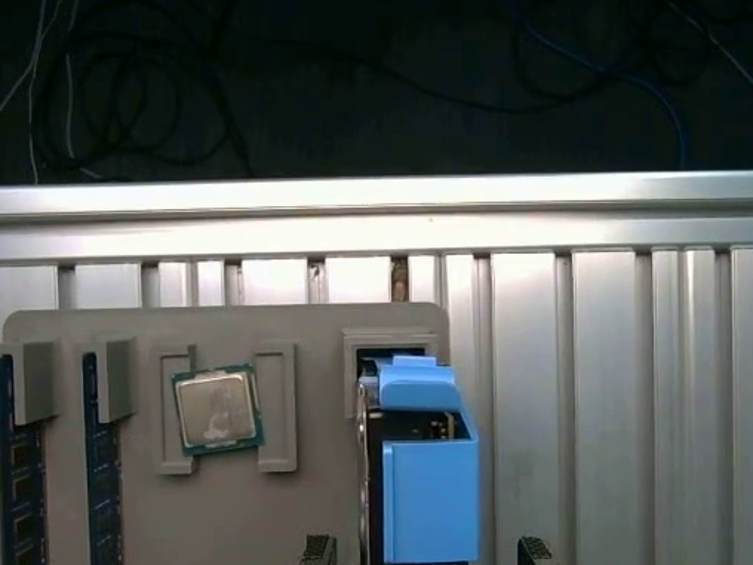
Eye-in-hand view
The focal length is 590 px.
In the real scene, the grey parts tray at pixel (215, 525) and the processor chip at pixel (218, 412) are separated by 5.6 cm, point to point.
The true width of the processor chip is 3.4 cm.
